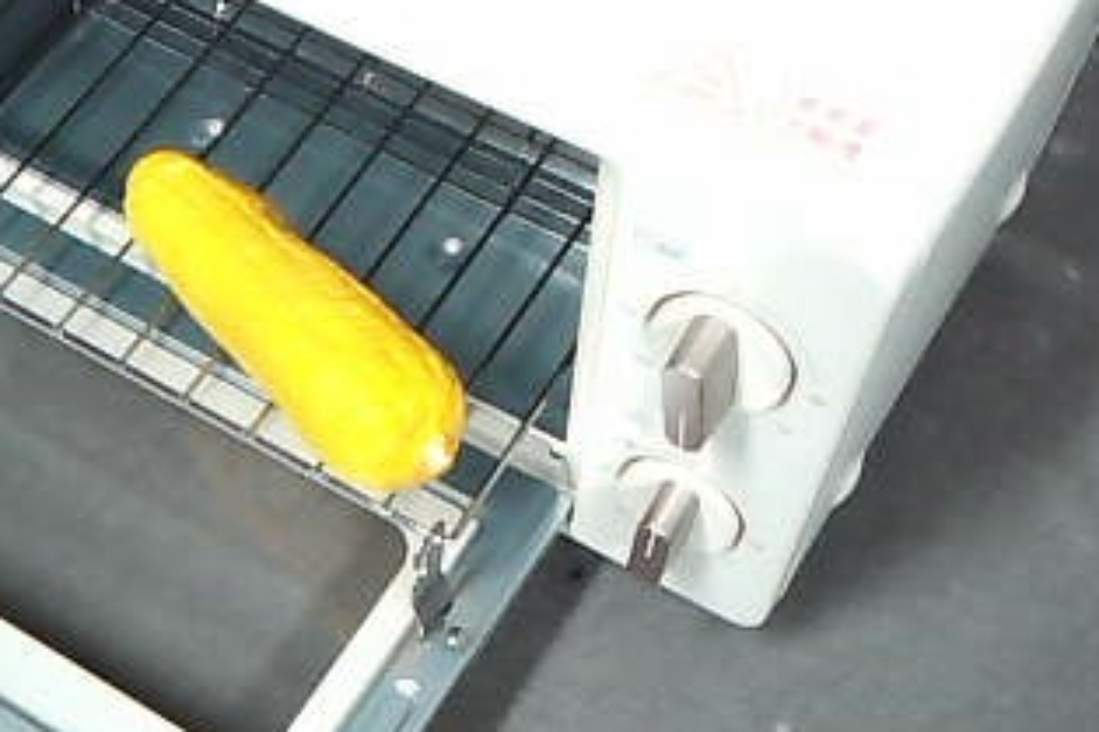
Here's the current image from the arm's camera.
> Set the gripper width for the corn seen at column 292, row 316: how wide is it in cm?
Roughly 4cm.
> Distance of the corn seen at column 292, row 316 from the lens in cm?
Roughly 43cm.
